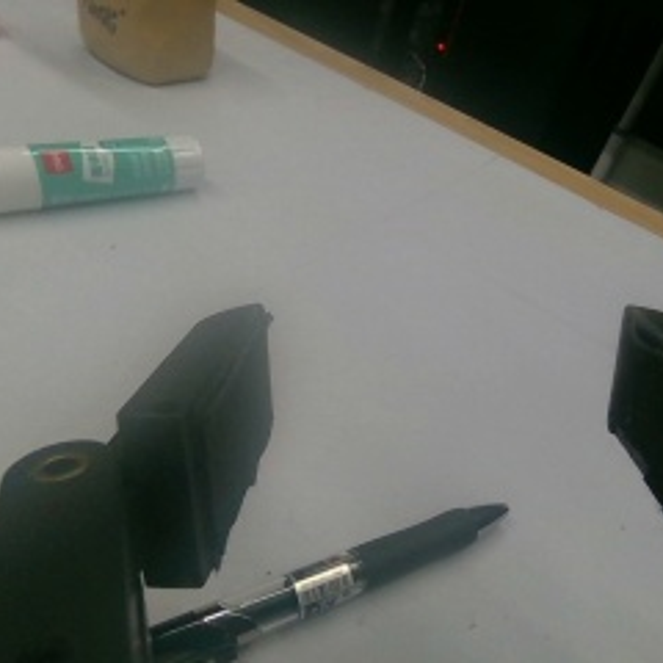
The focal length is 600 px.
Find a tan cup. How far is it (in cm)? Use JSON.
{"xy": [147, 34], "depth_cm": 34.9}
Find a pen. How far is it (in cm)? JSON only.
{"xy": [211, 631], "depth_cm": 14.1}
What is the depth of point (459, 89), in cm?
185.3
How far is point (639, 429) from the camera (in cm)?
9.2
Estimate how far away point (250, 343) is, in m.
0.087
